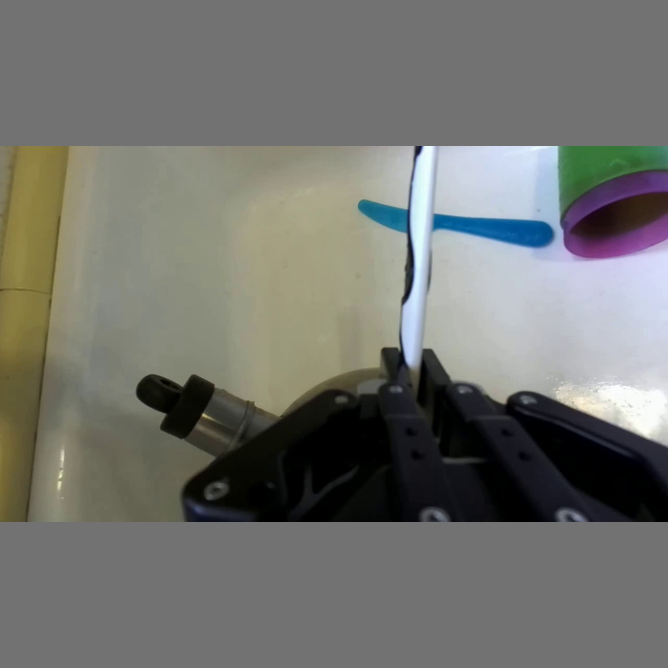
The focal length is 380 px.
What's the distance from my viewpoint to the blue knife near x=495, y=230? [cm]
Approximately 33.7 cm.
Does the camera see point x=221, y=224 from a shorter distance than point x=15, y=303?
no
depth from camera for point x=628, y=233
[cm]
Looks like 29.7 cm.
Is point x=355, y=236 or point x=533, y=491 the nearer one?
Point x=533, y=491 is nearer the lens.
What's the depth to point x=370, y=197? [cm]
Roughly 37.7 cm.
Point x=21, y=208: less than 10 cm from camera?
no
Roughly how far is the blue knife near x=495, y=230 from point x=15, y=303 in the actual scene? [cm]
Roughly 35.9 cm.
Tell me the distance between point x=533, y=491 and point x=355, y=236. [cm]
I'd say 32.6 cm.
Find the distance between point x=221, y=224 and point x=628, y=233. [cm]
Just about 35.6 cm.
